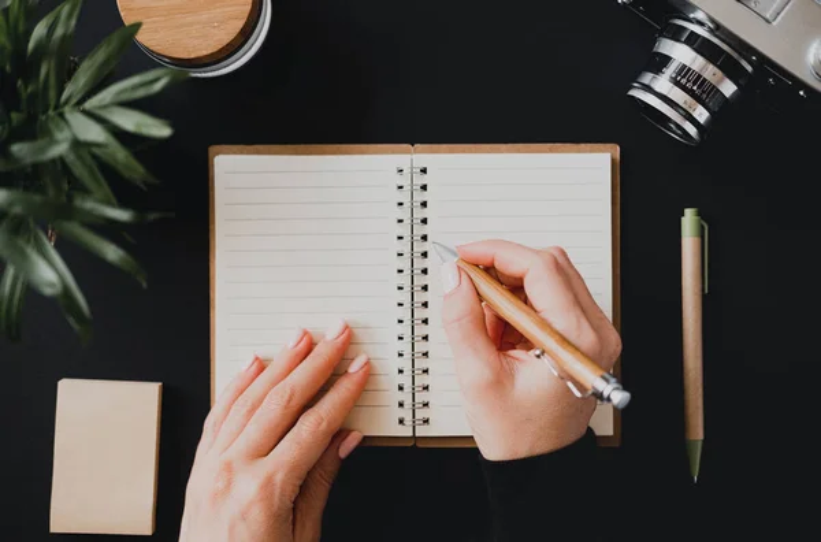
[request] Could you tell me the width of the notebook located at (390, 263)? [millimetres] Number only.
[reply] 207
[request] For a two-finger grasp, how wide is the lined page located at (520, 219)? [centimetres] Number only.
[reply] 10.1
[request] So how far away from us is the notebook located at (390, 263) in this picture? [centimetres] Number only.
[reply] 52.0
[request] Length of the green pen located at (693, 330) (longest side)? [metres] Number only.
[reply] 0.137
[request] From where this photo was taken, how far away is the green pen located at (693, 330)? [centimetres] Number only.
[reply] 51.7
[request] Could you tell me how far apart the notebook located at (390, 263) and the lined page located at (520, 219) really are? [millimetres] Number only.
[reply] 70
